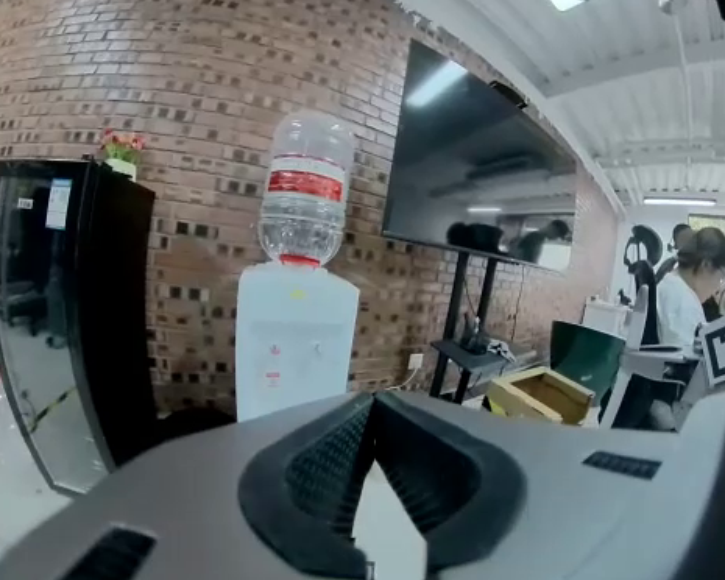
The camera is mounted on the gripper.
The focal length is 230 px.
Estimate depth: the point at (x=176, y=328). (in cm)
83.0 cm

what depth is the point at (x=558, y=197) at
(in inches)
39.5 in

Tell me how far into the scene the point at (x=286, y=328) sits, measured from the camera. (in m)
0.583 m

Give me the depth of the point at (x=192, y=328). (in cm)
85.6 cm

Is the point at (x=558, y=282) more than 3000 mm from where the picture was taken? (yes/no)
no

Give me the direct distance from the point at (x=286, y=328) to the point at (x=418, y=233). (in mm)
483 mm

